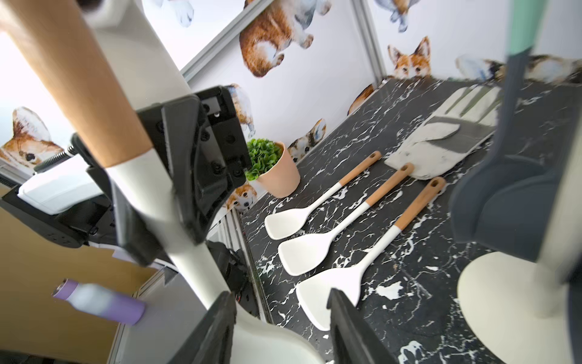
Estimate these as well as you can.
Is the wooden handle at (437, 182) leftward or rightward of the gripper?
right

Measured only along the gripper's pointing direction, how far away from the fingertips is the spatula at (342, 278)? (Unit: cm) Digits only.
20.7

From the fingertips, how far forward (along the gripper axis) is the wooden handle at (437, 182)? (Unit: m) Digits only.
0.295

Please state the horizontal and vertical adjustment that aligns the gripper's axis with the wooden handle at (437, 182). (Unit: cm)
right: 29.9, down: 8.6

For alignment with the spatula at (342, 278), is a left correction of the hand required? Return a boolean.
False

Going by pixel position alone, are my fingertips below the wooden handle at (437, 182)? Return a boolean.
True

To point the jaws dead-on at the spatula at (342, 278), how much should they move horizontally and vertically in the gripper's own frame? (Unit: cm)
right: 11.1, down: 23.0

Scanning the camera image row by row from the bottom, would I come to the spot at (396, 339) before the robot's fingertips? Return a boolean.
True

